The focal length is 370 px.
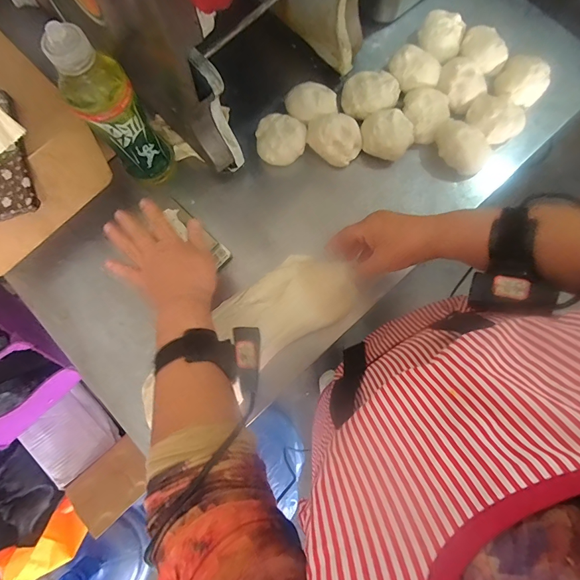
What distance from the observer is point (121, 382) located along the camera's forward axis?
50.3 centimetres

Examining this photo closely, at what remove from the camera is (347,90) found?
0.548 meters

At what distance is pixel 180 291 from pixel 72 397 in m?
0.485

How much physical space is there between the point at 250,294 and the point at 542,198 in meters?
0.332

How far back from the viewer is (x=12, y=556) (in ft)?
2.268

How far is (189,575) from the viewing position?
23.1cm

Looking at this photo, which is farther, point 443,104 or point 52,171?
point 443,104

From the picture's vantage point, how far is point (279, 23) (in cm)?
57.8

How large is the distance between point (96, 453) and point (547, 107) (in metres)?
0.952

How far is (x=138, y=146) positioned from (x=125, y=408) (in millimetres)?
341

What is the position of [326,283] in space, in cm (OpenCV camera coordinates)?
(4.7, -0.8, 47.4)

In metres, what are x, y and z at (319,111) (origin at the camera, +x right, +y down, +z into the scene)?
(0.042, -0.257, 0.533)

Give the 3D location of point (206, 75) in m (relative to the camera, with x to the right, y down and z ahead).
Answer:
(-0.085, -0.216, 0.374)

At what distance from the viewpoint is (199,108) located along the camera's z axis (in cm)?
44.0

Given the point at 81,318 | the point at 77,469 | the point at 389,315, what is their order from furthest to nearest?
the point at 389,315 → the point at 77,469 → the point at 81,318

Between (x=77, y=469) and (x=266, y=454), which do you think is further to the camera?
(x=266, y=454)

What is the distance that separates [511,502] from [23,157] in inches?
22.88

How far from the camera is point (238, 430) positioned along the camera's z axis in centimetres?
32.8

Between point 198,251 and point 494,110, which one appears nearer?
point 198,251

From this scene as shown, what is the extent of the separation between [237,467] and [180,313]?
6.06 inches

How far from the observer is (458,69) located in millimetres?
535

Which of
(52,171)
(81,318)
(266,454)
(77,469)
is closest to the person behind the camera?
(52,171)

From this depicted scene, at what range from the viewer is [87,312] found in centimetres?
52.8
